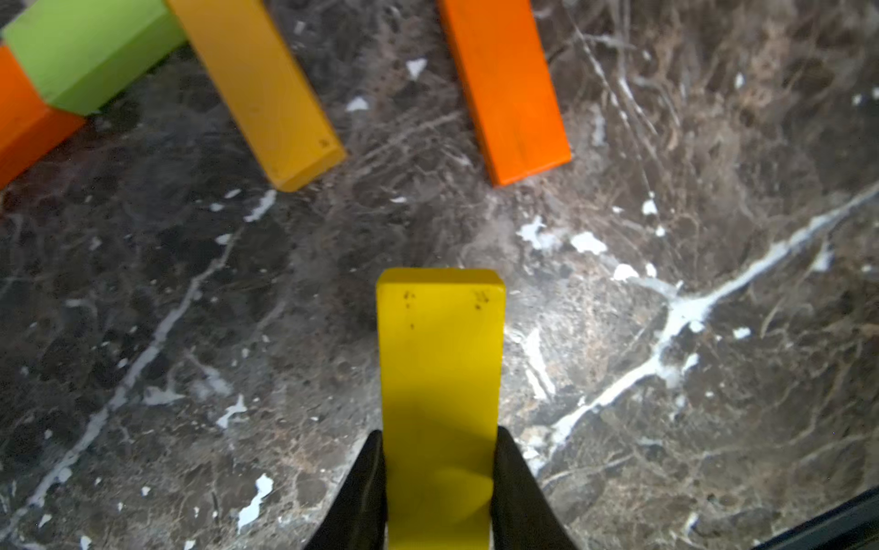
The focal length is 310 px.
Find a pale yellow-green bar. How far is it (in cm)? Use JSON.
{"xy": [441, 308], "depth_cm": 7.1}
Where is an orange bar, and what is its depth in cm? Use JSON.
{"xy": [492, 37], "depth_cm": 11.2}
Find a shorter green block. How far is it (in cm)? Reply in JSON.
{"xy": [84, 46], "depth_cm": 11.5}
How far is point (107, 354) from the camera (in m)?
0.145
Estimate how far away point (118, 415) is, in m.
0.148
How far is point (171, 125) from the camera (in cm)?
13.2
